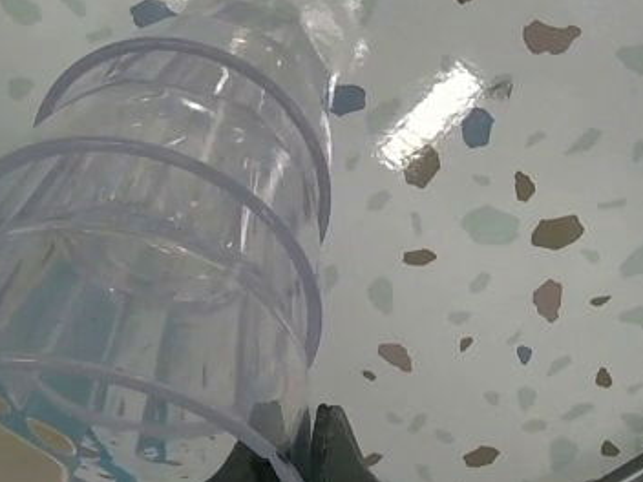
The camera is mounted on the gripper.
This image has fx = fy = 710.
### Less than 9.2 cm between the lens and the spot at [63, 267]? (Y/N)
N

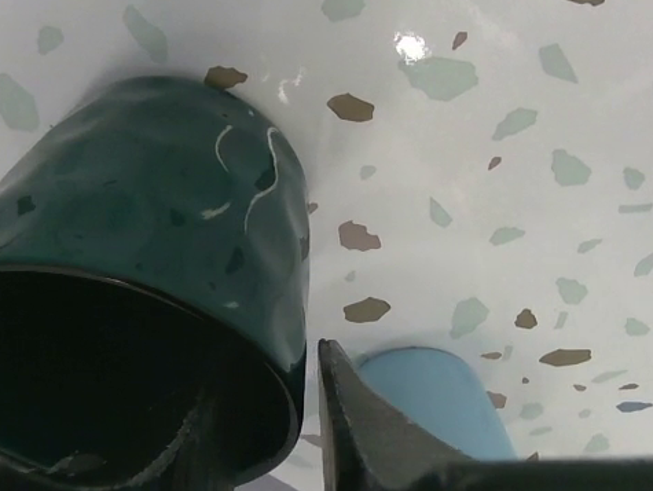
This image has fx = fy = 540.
### Less than 20 cm between the lens and the spot at [575, 389]? (Y/N)
N

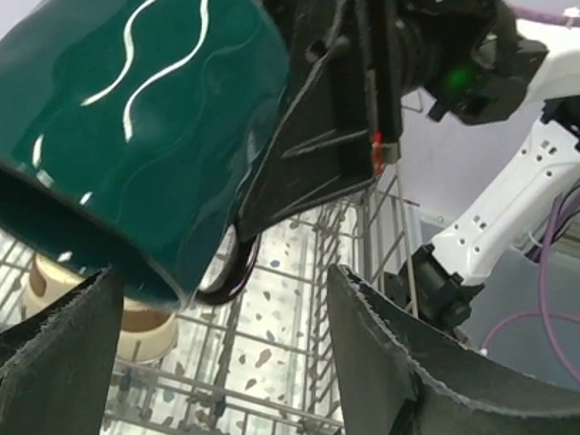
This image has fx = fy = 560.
### Less than 19 cm between the lens and the spot at [408, 53]? (Y/N)
N

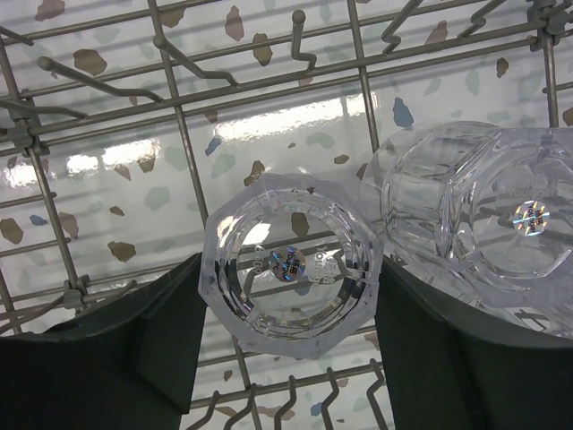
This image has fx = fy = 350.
### Less than 40 cm between the lens and the spot at [23, 299]? (Y/N)
Y

